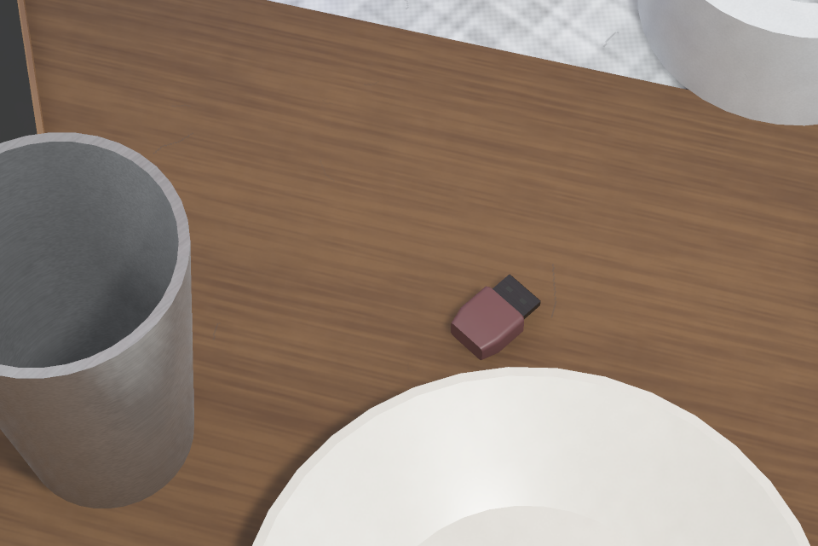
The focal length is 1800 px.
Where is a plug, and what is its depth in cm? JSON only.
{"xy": [493, 317], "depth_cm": 57.0}
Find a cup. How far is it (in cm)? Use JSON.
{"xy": [81, 299], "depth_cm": 54.3}
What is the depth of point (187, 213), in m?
0.602
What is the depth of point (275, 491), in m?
0.551
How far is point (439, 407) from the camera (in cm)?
54.1
